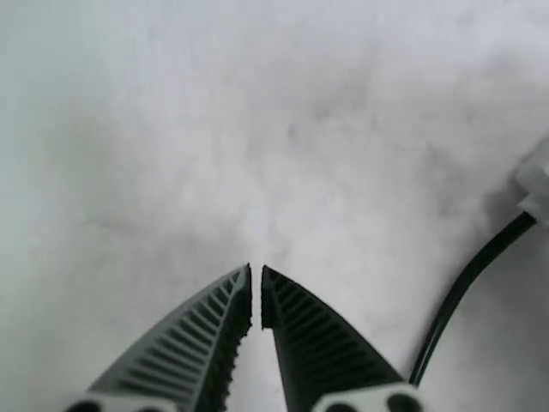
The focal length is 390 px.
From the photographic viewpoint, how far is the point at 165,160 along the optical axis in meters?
0.172

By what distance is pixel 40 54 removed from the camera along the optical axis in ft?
0.624

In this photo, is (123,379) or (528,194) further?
(528,194)

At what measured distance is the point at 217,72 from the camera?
17.1 cm

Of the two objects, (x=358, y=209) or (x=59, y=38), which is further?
(x=59, y=38)

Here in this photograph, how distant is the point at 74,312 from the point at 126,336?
28mm

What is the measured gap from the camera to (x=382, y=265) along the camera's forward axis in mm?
151

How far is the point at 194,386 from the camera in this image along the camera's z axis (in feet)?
0.261

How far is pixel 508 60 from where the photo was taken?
0.148m

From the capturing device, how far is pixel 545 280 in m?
0.140

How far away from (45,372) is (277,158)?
14.2 centimetres

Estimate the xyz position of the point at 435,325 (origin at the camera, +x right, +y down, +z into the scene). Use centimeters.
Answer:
(6.0, 4.5, 14.5)

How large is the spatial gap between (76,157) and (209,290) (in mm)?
113

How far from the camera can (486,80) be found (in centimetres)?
14.9

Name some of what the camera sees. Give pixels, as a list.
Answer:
- black cable (458, 287)

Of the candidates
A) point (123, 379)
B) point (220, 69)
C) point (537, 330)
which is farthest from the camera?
point (220, 69)

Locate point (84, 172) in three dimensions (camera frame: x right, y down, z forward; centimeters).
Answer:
(-8.8, -1.5, 18.0)

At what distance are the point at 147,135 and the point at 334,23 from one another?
94 millimetres
